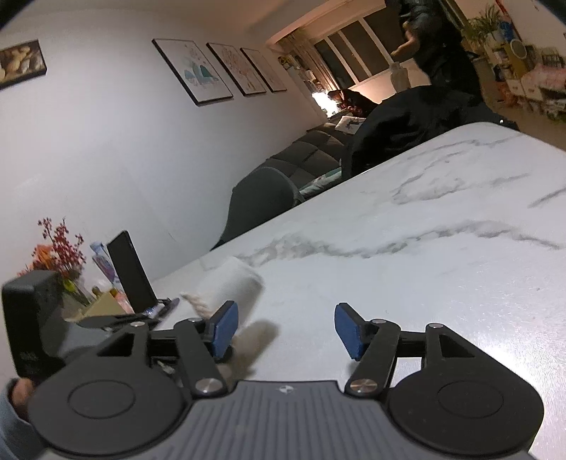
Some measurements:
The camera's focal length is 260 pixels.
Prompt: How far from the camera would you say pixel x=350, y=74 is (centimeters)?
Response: I'd say 386.4 centimeters.

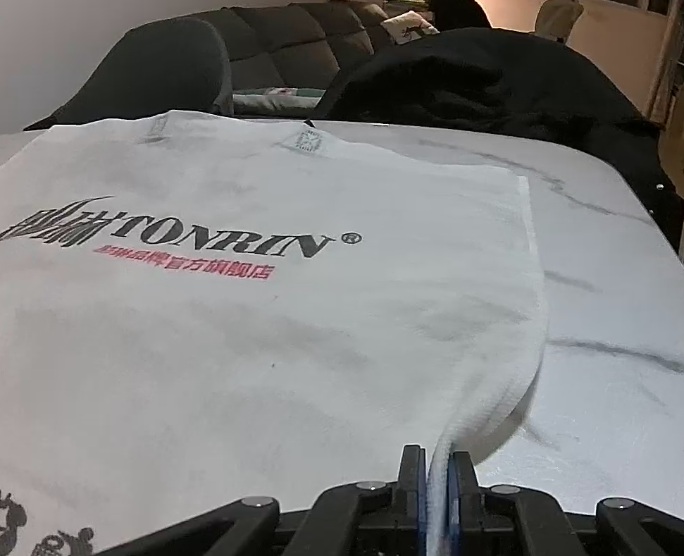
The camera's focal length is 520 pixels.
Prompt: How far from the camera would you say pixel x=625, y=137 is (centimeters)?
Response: I'd say 78.3 centimeters.

